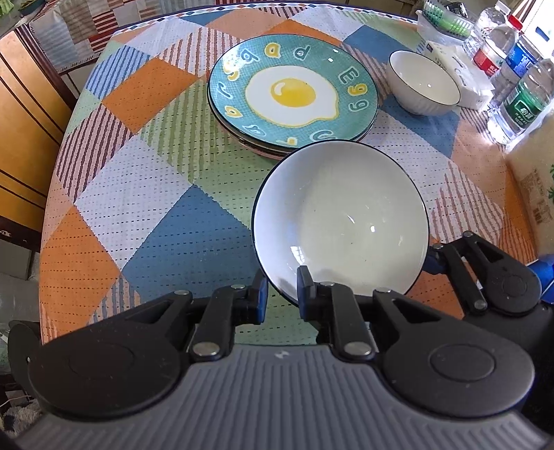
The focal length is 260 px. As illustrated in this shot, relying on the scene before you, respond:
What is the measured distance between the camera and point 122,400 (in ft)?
0.118

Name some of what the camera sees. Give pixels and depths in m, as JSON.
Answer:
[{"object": "egg plate", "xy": [293, 91], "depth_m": 0.295}]

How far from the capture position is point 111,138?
29.1 cm

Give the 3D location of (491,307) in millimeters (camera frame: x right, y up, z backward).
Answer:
(123, -55, -105)

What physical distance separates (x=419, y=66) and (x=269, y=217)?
0.361 metres

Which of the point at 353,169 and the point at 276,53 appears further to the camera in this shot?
the point at 276,53

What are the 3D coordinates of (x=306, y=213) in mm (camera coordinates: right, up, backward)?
(18, 0, -175)

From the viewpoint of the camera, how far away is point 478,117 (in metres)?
0.355

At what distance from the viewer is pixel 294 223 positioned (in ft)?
0.560

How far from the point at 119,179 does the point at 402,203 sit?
30.2cm

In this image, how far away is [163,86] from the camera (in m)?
0.328

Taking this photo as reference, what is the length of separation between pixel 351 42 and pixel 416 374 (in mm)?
511

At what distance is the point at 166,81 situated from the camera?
33.2 cm

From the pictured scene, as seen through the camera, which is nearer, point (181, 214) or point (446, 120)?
point (181, 214)

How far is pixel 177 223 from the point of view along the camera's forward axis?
0.256 m

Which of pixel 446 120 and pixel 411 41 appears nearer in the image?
pixel 446 120

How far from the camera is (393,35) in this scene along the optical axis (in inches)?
16.95

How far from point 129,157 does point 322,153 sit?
0.246 metres
